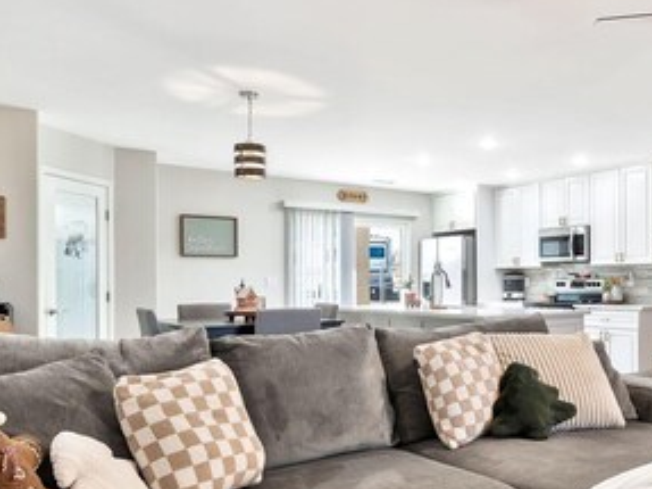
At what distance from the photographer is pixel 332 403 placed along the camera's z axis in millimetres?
2264

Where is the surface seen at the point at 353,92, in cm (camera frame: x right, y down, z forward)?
(22, -98, 416)

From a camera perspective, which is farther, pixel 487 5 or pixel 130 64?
pixel 130 64

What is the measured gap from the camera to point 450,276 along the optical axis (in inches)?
314

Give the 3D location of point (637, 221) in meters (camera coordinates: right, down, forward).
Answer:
(3.14, -0.24, 5.73)

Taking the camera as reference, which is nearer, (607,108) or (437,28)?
(437,28)

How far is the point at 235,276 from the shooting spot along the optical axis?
292 inches

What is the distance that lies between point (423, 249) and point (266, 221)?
2.18 m

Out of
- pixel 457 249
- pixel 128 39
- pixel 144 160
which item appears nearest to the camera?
pixel 128 39

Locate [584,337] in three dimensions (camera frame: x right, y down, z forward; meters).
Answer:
(1.20, 0.43, 2.64)

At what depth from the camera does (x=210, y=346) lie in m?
2.36

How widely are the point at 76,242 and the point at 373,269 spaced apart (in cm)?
359

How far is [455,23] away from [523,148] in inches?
112

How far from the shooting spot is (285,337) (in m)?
2.43

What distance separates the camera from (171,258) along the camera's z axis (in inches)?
281

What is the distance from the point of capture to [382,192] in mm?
8334

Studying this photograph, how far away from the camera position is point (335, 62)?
3.63 m

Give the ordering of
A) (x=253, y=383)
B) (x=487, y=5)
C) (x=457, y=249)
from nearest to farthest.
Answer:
(x=253, y=383) → (x=487, y=5) → (x=457, y=249)

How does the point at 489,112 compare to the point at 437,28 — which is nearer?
the point at 437,28

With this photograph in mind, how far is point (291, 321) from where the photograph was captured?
448 cm

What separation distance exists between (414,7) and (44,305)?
4.16m

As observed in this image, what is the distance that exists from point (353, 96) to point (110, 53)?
1.41 meters

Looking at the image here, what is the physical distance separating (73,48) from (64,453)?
2.68 meters
